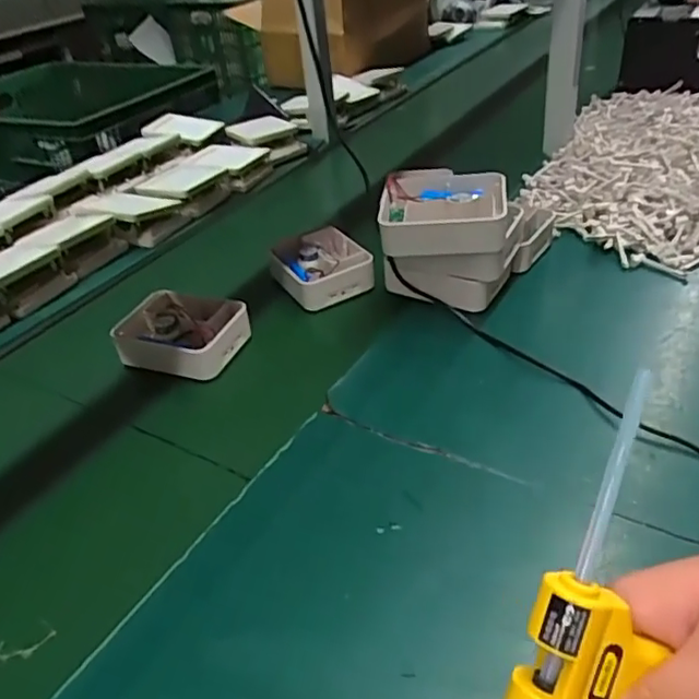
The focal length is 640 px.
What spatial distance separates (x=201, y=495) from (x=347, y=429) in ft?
0.461

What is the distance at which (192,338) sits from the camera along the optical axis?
2.308 ft

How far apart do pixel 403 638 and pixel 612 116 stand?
98.4 centimetres

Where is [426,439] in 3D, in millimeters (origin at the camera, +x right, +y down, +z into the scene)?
(67, 79, 564)

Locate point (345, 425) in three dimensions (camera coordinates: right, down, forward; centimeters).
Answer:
(-0.4, 7.0, 59.4)

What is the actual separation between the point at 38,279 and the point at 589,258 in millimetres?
701

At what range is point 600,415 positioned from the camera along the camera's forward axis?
558 mm

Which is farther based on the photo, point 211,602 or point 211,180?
point 211,180

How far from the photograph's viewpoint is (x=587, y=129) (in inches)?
41.57

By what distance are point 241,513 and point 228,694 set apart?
0.449ft

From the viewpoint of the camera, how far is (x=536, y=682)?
0.287 m

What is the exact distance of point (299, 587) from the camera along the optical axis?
463 mm

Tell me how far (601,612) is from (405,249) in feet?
1.475

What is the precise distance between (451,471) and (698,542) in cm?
18.3

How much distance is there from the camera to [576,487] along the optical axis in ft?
1.637

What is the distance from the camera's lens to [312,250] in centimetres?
81.7

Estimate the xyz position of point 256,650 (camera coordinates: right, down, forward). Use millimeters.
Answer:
(-63, 201, 431)

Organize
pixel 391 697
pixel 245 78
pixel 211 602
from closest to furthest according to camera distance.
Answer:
1. pixel 391 697
2. pixel 211 602
3. pixel 245 78

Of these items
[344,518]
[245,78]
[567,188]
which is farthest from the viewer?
[245,78]

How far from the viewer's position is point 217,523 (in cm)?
51.0

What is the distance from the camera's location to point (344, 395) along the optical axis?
2.010 feet

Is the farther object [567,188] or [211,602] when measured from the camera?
[567,188]

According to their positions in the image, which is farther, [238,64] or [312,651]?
[238,64]
